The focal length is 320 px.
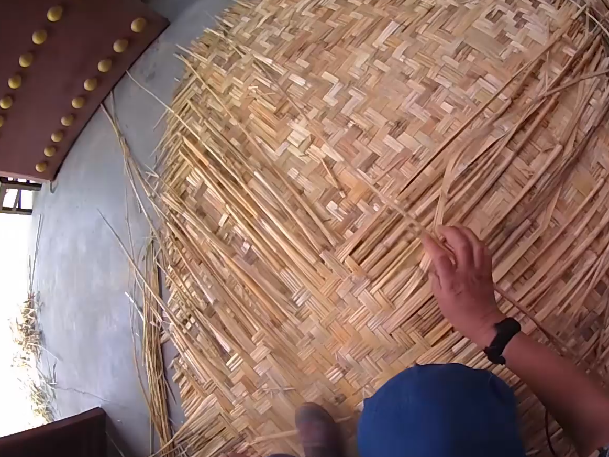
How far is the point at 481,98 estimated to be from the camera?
0.53 m

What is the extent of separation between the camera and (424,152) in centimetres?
57.8

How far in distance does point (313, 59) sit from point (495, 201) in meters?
0.52

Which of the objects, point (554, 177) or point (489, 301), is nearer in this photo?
point (489, 301)

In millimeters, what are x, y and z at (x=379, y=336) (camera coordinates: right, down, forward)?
(141, 199, 565)

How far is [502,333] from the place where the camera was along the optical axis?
1.141 feet

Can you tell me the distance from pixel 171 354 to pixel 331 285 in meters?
0.49

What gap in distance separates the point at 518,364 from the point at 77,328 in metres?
1.46

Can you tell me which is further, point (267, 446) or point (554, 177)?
point (267, 446)

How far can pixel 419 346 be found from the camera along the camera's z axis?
53.4cm

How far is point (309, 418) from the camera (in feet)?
1.77

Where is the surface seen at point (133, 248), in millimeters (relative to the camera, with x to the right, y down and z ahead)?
(-518, 48, 878)

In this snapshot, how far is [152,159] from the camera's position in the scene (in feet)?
2.91

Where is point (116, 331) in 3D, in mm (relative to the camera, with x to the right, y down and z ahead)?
(-643, 330, 919)

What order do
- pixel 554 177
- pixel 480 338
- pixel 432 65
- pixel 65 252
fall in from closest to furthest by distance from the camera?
pixel 480 338, pixel 554 177, pixel 432 65, pixel 65 252

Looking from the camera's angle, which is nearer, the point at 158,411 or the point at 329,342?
the point at 329,342

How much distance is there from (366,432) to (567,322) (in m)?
0.47

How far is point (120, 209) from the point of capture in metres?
0.94

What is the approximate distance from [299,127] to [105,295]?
868 millimetres

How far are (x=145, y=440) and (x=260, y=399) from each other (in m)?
0.61

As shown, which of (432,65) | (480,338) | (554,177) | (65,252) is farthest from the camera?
(65,252)

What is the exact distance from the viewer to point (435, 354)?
516mm

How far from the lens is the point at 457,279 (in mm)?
399
